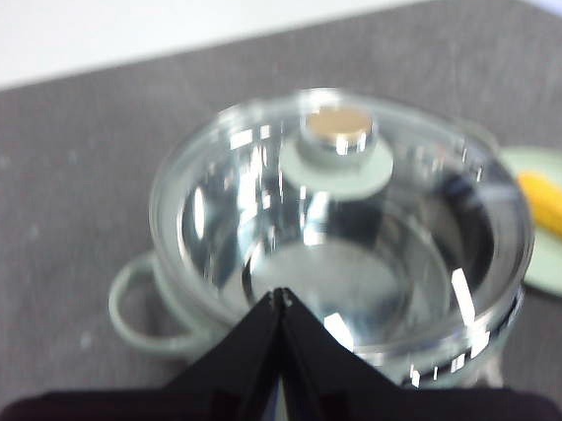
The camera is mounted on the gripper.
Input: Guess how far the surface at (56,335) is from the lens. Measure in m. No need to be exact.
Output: 0.39 m
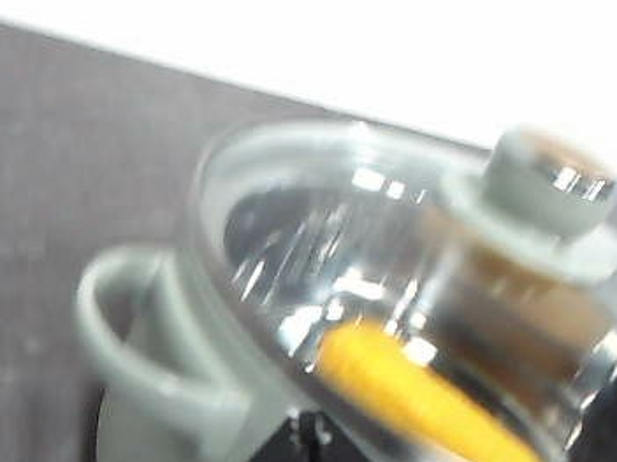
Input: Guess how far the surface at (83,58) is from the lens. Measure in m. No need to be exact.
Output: 0.74 m
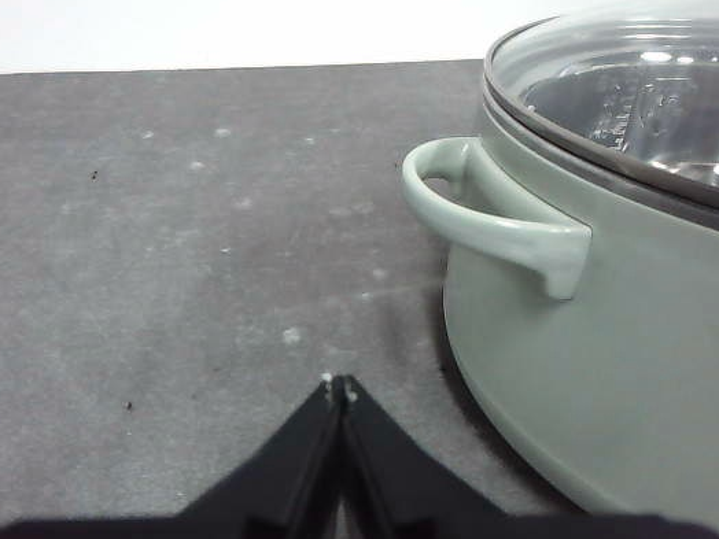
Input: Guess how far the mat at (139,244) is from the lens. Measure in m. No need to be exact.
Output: 0.40 m
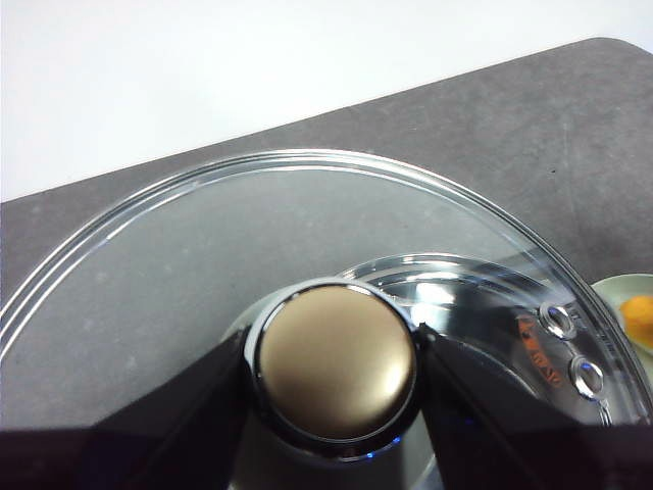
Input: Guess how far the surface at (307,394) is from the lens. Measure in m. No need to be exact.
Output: 0.10 m
